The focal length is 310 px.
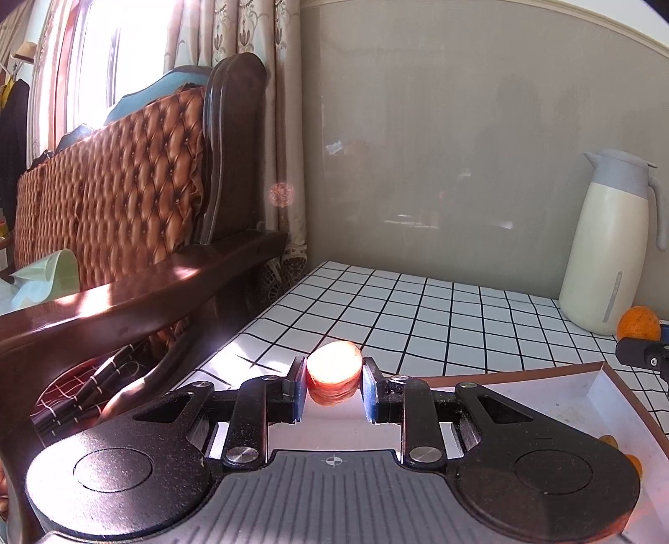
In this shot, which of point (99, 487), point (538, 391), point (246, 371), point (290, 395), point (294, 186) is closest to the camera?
point (99, 487)

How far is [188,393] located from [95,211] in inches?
28.21

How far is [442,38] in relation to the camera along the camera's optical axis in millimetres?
384

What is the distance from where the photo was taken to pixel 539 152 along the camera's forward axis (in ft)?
1.317

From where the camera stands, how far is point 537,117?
1.247 feet

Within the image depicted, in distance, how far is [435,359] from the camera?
12.64 inches

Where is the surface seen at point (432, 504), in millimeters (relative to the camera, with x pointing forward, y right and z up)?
(46, 18, -39)

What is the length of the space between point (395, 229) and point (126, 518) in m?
0.559

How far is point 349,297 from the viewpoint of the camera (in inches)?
17.91

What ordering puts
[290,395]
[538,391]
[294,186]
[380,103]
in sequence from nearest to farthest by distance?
[290,395] → [538,391] → [380,103] → [294,186]

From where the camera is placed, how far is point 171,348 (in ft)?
1.440

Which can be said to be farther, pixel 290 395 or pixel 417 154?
pixel 417 154

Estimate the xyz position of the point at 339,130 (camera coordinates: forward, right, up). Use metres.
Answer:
(0.520, 0.010, 0.288)

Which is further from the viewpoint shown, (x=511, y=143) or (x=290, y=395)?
(x=511, y=143)

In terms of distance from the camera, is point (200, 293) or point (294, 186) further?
point (294, 186)

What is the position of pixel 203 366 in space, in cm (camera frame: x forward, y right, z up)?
(29.9, -13.6, -8.0)

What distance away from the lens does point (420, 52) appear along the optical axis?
0.410 m

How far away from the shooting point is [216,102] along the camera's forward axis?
40.0 centimetres

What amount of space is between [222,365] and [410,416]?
0.267 meters

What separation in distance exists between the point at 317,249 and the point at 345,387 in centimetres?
51.7

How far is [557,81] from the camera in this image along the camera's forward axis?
0.335m

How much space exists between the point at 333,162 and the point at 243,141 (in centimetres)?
17.1

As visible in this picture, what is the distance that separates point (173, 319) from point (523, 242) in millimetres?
546
